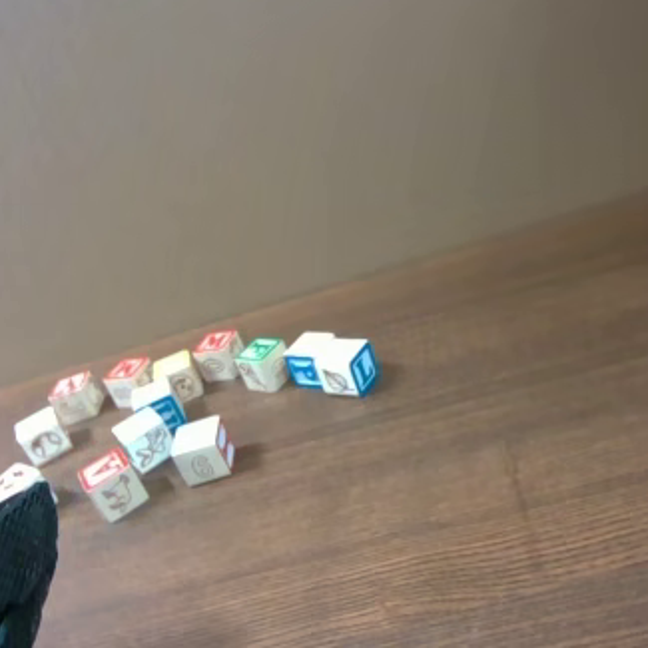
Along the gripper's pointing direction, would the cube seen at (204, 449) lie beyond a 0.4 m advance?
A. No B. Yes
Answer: A
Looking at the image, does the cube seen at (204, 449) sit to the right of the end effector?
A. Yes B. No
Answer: B
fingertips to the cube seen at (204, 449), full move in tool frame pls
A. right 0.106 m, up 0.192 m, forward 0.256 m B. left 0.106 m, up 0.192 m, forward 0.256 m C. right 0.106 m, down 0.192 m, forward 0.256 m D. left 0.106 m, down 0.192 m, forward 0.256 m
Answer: D
